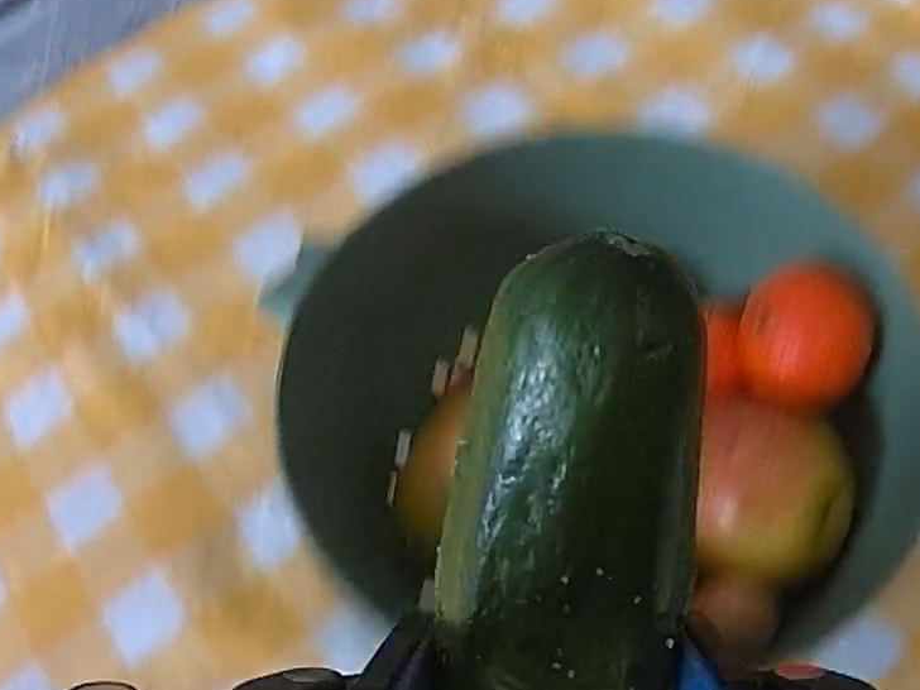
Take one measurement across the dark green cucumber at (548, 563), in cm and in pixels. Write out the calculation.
Physical size ≈ 3.9 cm
Opposite edges: (435, 556), (693, 572)
Apparent size = √((693 − 435)² + (572 − 556)²) = 258 px
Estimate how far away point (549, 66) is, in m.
0.448
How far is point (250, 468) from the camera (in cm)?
34.6
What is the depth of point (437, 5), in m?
0.475
